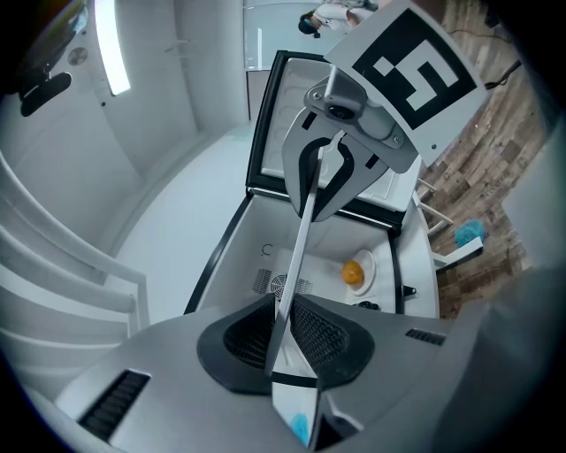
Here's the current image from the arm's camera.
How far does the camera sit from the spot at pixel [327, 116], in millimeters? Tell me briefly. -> The z-distance from the camera to the spot at pixel [327, 116] is 84 mm.
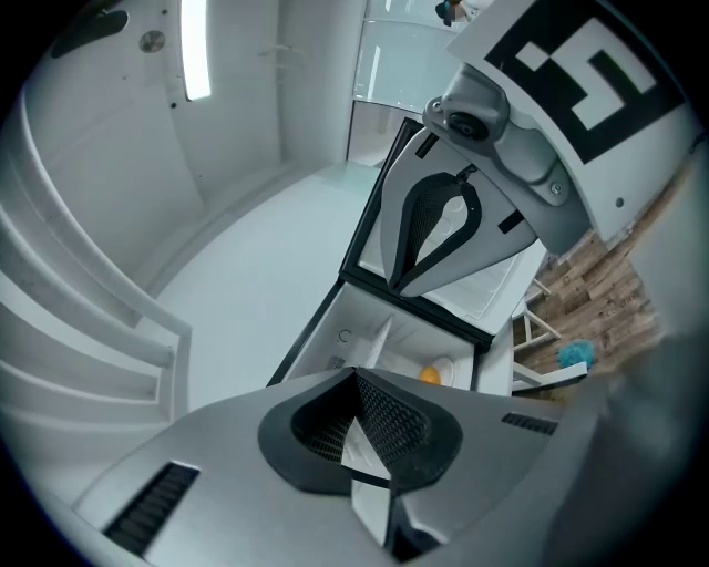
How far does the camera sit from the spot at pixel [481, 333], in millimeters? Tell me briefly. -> The z-distance from the camera to the spot at pixel [481, 333] is 361 mm.
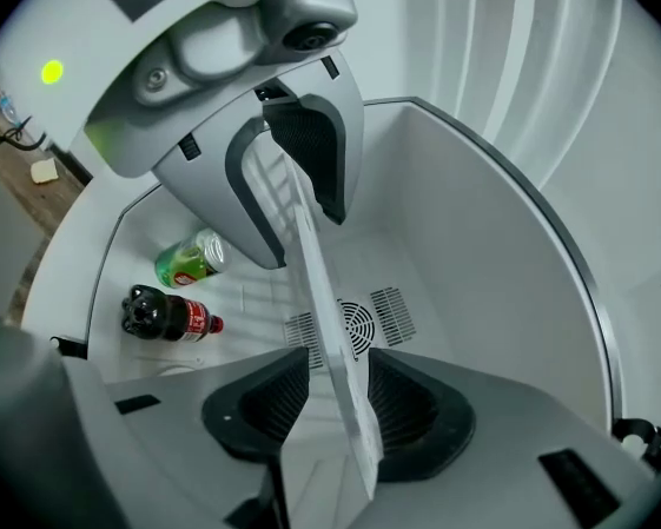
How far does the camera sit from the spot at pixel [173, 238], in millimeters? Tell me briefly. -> The z-distance from the camera to the spot at pixel [173, 238] is 214 mm.
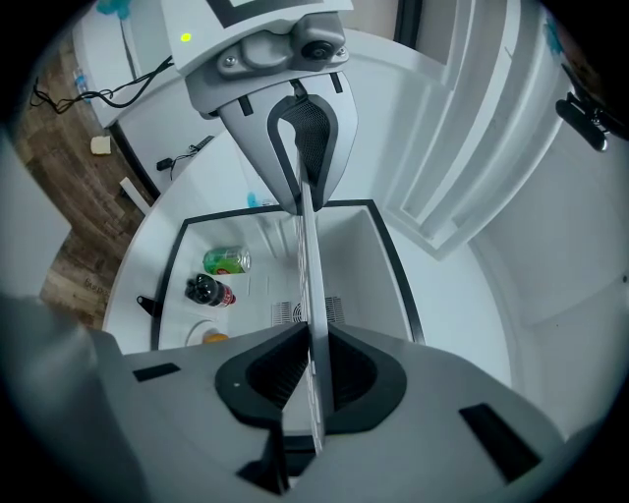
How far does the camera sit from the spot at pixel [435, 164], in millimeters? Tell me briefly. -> The z-distance from the camera to the spot at pixel [435, 164] is 763 mm.
